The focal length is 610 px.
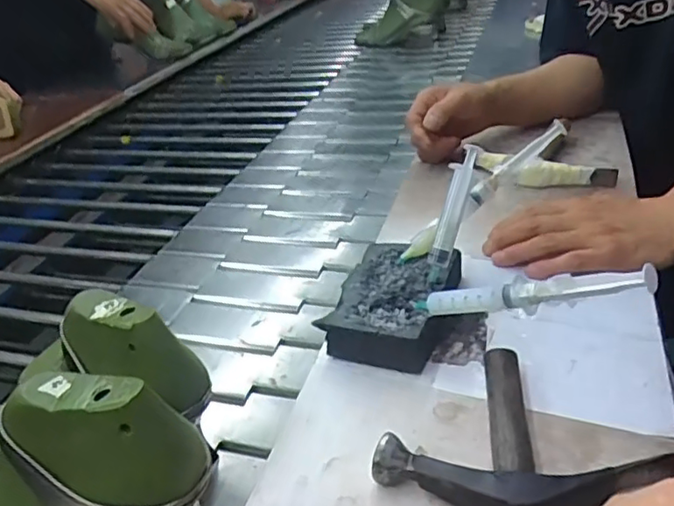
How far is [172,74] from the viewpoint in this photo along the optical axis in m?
1.61

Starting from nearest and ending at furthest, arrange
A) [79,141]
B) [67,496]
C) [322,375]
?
[67,496]
[322,375]
[79,141]

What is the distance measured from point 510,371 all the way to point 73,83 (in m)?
1.50

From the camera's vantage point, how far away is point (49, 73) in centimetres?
153.9

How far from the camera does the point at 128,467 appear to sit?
0.35m

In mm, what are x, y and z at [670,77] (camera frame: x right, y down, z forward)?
(364, -191, 664)

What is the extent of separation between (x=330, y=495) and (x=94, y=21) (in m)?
1.44

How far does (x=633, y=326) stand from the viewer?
464 millimetres

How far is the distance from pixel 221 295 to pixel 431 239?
0.857ft

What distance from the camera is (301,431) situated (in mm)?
413

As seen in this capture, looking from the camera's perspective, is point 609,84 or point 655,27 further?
point 609,84

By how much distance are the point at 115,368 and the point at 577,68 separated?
685mm

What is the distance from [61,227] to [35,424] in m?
0.57

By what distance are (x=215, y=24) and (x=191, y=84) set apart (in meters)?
0.35

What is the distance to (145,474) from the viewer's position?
352 mm

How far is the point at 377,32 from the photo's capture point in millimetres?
1655

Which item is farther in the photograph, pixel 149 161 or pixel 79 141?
pixel 79 141

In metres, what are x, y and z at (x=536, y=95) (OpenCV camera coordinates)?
(0.255, -0.201, 0.780)

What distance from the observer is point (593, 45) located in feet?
2.65

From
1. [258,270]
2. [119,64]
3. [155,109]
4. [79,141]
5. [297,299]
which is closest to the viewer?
[297,299]

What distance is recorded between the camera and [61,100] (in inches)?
48.53

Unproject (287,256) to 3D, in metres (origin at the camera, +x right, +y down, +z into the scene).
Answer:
(-0.059, 0.005, 0.720)
